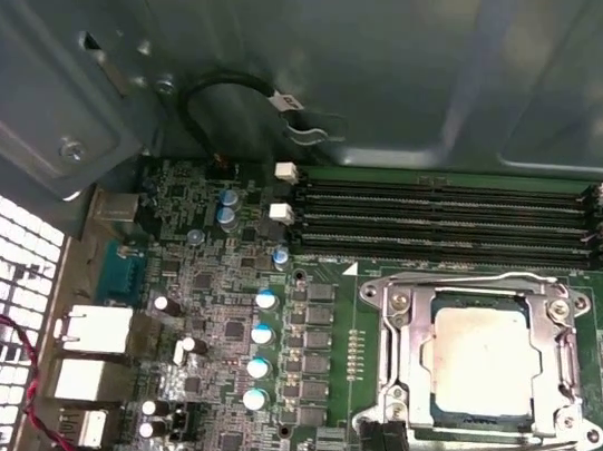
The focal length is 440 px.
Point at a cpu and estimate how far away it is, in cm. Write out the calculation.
Pixel: (480, 355)
Edge pixels: (422, 362), (540, 362)
Size in pixels = 540 - 422 = 118 px
True size ≈ 5.0 cm
Depth = focal length * true size / size in pixels = 440 * 5.0 / 118 = 18.6 cm
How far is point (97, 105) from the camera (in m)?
0.139
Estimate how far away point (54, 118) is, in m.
0.132
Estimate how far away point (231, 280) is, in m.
0.202
